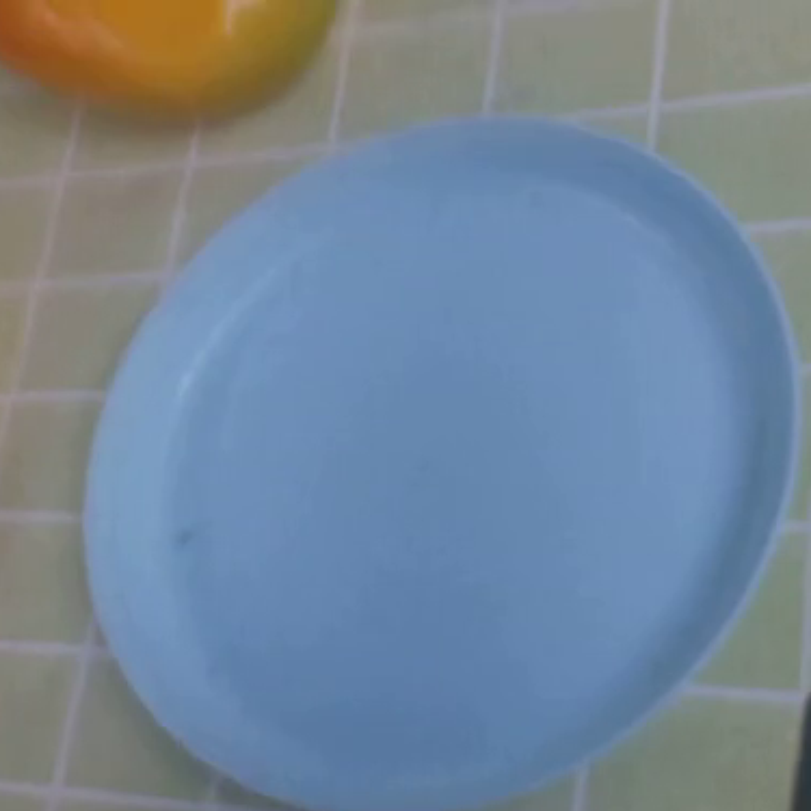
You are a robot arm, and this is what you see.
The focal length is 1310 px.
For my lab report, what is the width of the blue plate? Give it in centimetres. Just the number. 19.1
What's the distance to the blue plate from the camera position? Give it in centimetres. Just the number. 34.9
